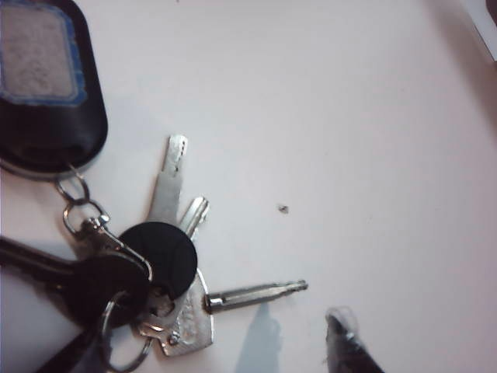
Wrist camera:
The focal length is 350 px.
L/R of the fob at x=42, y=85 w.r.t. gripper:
left
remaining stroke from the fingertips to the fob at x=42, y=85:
39 mm
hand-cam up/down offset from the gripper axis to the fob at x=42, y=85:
53 mm up
